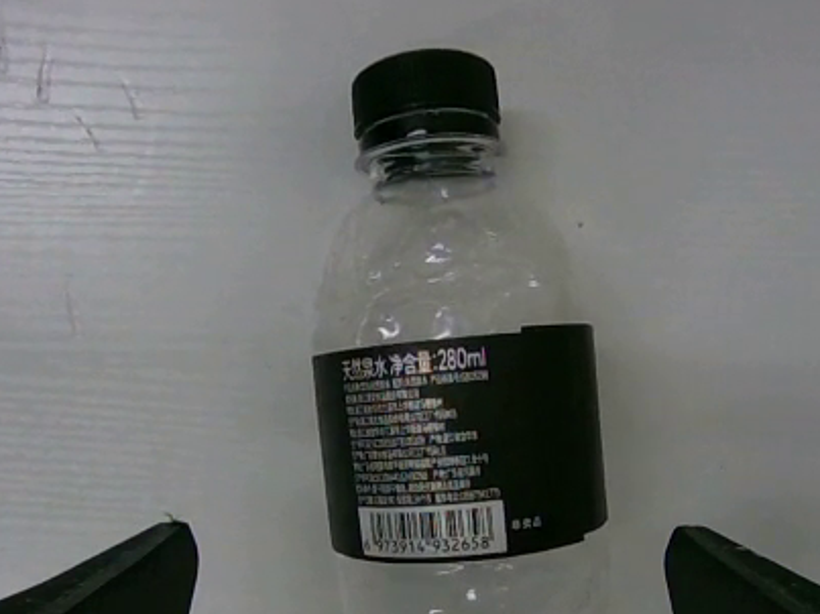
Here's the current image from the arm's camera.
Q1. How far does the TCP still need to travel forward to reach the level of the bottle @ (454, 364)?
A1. 2.5 cm.

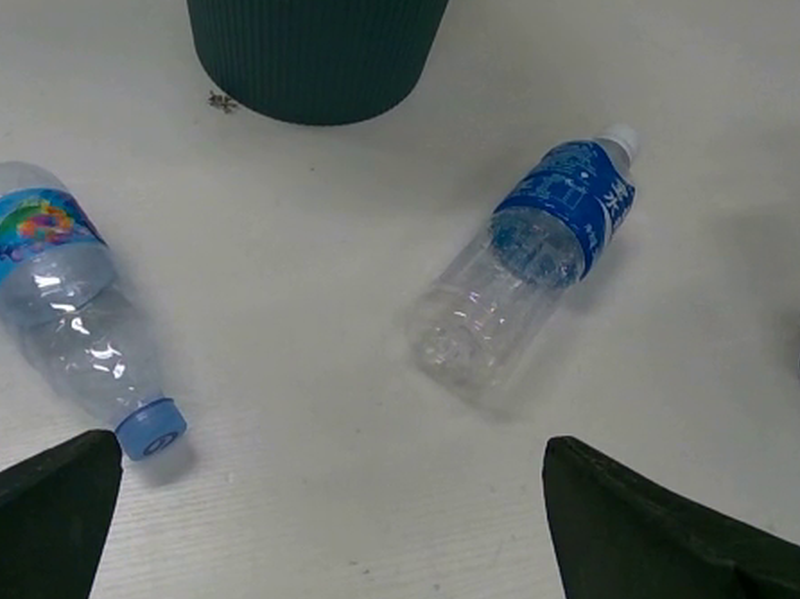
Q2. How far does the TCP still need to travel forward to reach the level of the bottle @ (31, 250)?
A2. 16.9 cm.

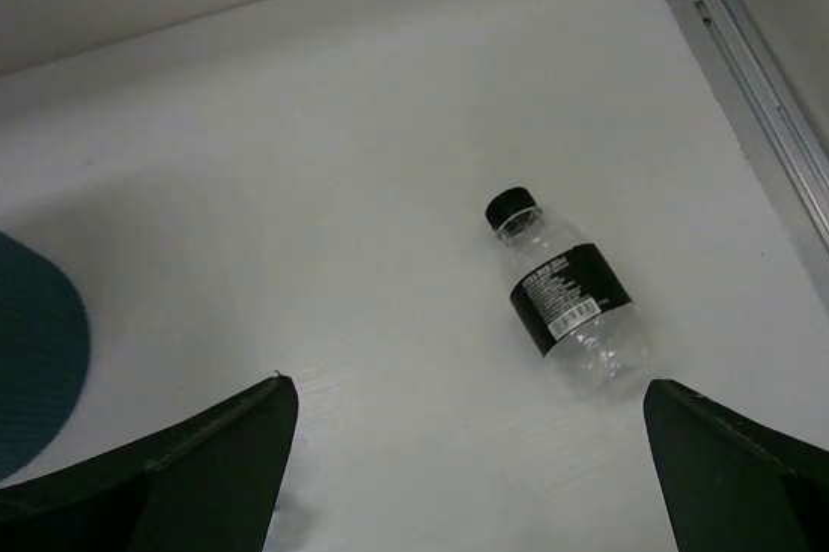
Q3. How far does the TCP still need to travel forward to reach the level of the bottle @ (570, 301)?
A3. 13.4 cm.

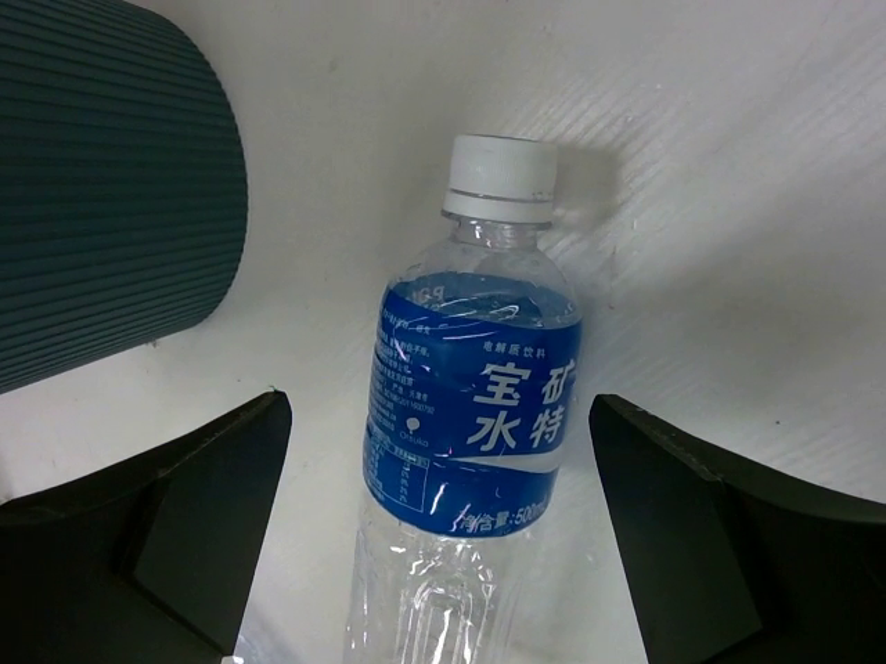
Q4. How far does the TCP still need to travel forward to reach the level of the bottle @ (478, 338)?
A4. 1.1 cm.

